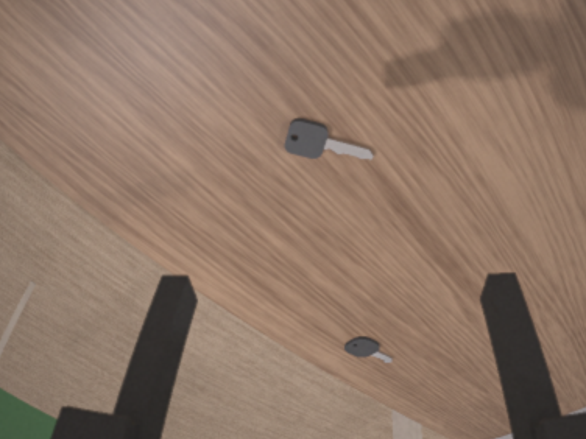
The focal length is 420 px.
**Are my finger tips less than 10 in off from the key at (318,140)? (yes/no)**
Yes.

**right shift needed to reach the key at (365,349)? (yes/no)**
Yes.

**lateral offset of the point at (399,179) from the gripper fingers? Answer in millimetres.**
Right: 31 mm.

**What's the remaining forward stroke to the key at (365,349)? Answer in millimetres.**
Roughly 113 mm.

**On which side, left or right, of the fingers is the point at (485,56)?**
Right.

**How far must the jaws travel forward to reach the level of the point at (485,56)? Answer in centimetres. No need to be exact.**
Roughly 11 cm.

